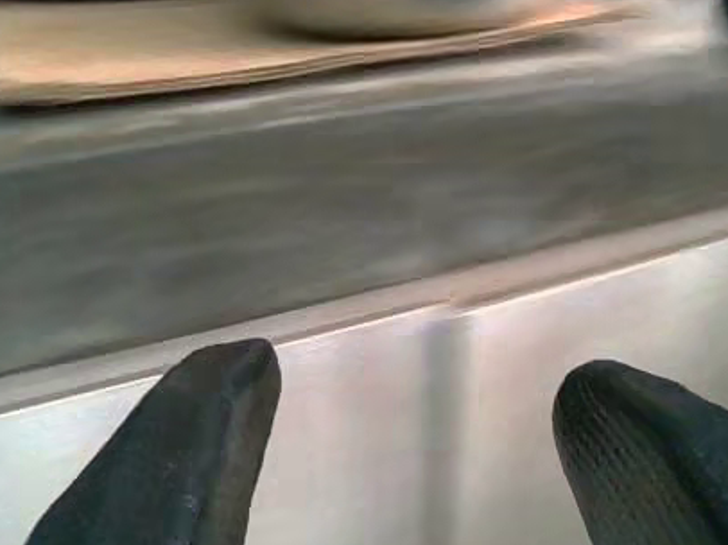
Q1. What depth would a depth sensor at the camera report for point column 208, row 474?
A1. 2.6 inches

Q2. what is distance of point column 615, row 318 to the camera
A2. 13.8 inches

Q3. For the log: distance between point column 377, row 259 and point column 615, row 318?
A3. 5.4 inches

